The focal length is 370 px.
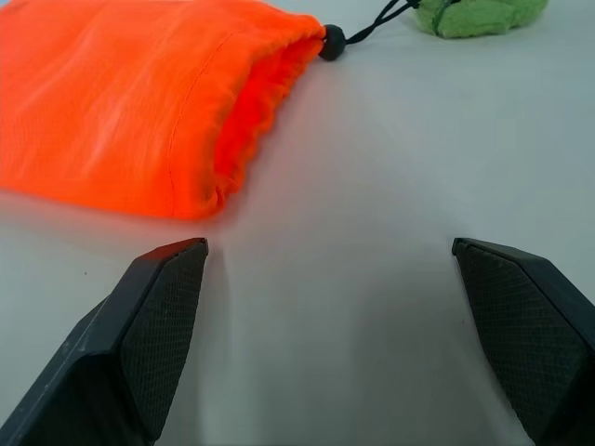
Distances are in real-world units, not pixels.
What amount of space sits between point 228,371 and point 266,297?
0.021 meters

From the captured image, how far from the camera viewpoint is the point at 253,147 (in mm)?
133

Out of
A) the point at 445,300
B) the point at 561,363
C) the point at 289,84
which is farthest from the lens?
the point at 289,84

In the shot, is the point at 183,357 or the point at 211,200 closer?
the point at 183,357

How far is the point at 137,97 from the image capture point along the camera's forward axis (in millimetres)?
125

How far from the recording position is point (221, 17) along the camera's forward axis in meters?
0.147

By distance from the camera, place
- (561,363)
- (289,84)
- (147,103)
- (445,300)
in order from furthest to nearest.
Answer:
(289,84) → (147,103) → (445,300) → (561,363)

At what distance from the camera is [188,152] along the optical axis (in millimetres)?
107

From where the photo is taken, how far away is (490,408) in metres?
0.081

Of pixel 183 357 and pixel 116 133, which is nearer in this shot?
pixel 183 357

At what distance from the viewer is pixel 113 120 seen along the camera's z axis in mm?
123

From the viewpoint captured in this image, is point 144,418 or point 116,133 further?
point 116,133

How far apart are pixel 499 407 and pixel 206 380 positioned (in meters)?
0.068

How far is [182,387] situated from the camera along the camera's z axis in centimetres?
8.7

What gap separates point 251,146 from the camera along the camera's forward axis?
132 mm

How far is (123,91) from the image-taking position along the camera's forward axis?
13.0 cm

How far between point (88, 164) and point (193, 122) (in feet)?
0.125

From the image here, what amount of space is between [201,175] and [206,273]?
0.094 ft

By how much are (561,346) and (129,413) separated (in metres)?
0.074

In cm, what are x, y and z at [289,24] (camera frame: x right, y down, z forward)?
(-0.3, -8.7, 15.8)

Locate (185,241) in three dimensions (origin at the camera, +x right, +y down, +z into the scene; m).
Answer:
(-0.028, 0.004, 0.091)

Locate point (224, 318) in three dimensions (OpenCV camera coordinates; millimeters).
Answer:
(-19, 25, 97)

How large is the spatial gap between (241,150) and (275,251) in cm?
4.1
